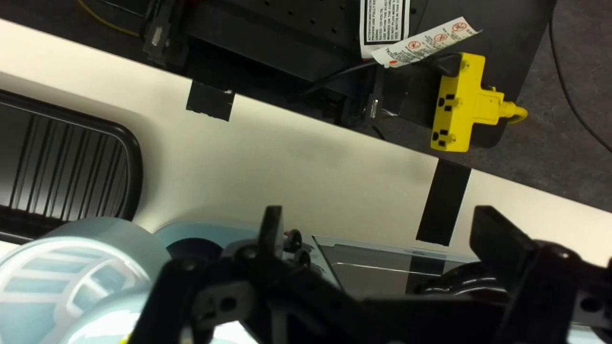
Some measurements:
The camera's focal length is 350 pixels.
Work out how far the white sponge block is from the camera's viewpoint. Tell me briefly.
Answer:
I'd need a view that shows the white sponge block, and this one doesn't.
